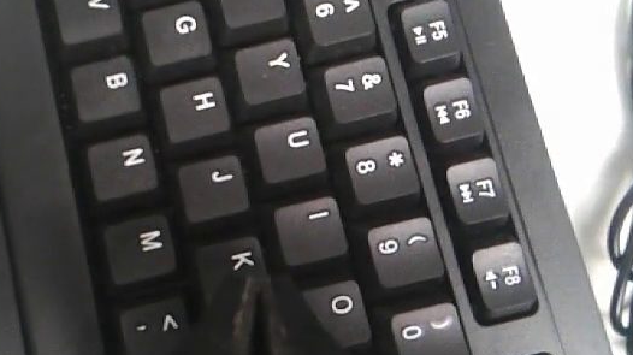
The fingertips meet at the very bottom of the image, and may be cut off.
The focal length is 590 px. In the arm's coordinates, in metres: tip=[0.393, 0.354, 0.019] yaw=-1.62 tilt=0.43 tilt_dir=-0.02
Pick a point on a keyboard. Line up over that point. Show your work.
Keyboard: pixel (202, 98)
Where the gripper would land: (257, 342)
Offset right in the picture ~ -0.014 m
Offset up in the picture ~ 0.054 m
Picture right, in the arm's axes = (cos(yaw), sin(yaw)) = (cos(-1.62), sin(-1.62)) = (-0.049, -0.999)
Picture up, in the arm's axes = (-sin(yaw), cos(yaw)) = (0.999, -0.049)
Move = offset right * picture right + offset up * picture up = -0.014 * (-0.049, -0.999) + 0.054 * (0.999, -0.049) = (0.055, 0.011) m
New position = tip + move = (0.393, 0.354) + (0.055, 0.011) = (0.448, 0.365) m
Length of the move = sqrt(0.055**2 + 0.011**2) = 0.056 m
Already lined up (within 0.02 m)? 0.056 >= 0.02, so no
